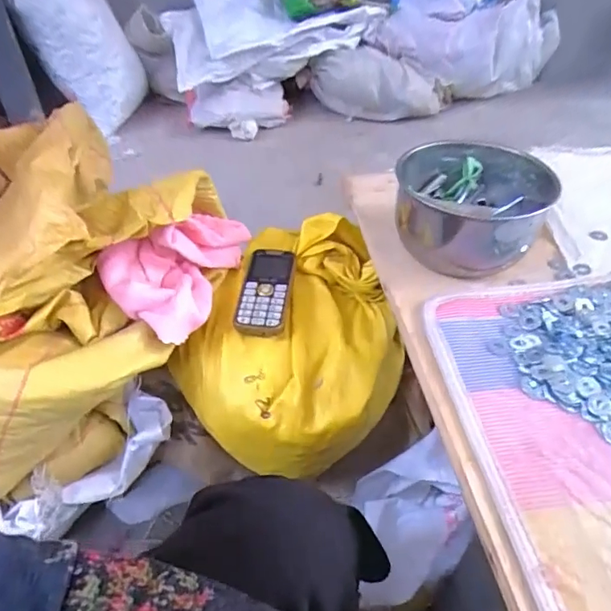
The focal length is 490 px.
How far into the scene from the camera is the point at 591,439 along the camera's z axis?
1.284 ft

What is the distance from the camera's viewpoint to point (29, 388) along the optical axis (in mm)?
460

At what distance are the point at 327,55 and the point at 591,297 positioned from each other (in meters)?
1.700

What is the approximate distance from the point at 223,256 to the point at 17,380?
0.866 ft

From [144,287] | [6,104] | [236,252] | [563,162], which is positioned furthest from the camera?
[6,104]

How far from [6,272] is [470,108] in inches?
96.65

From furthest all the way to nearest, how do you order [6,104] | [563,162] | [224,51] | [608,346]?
[224,51] → [6,104] → [563,162] → [608,346]

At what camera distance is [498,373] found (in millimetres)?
435

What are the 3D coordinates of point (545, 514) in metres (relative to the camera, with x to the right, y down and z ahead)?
(0.169, 0.147, 0.344)

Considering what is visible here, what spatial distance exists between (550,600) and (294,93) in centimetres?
183.4

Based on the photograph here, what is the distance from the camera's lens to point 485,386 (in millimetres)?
425

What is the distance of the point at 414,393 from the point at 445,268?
17.1 centimetres

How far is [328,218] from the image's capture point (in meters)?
0.618

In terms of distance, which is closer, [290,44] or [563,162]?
[563,162]

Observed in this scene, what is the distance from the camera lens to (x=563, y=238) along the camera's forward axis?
1.979 ft

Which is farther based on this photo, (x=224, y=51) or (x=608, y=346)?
(x=224, y=51)

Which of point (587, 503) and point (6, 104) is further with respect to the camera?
point (6, 104)

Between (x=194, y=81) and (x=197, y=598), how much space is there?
68.64 inches

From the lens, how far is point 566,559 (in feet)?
1.056

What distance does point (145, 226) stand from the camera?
19.88 inches

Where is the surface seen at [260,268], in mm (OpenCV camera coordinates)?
(-55, -46, 603)

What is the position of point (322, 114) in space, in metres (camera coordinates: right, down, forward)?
(0.068, -0.752, 1.926)

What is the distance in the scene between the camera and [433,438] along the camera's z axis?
0.562 meters
